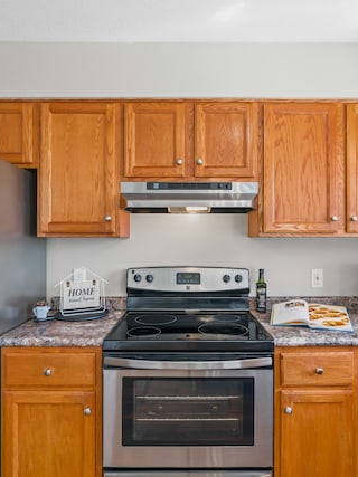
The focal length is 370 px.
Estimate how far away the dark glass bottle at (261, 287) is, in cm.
221.7
